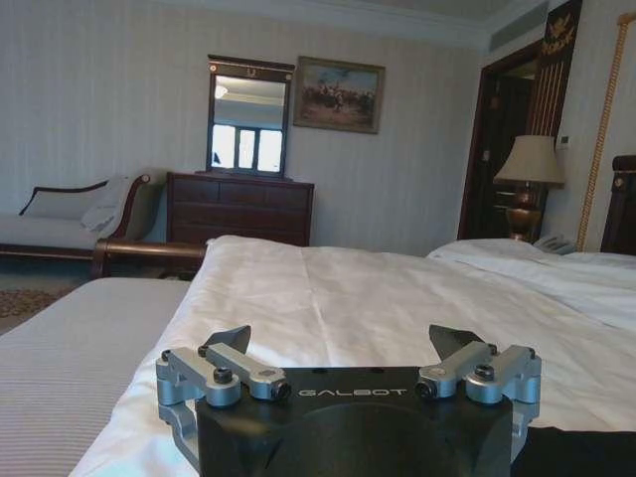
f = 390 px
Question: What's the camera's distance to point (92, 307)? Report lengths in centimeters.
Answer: 123.7 centimeters, roughly.

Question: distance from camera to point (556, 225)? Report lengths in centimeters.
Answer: It's 262.5 centimeters away.

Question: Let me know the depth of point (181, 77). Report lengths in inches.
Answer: Depth: 132.1 inches.

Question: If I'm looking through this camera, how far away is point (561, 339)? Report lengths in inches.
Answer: Approximately 34.3 inches.

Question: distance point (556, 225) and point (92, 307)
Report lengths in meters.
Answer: It's about 2.719 meters.

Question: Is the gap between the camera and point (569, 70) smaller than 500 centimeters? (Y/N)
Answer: Y

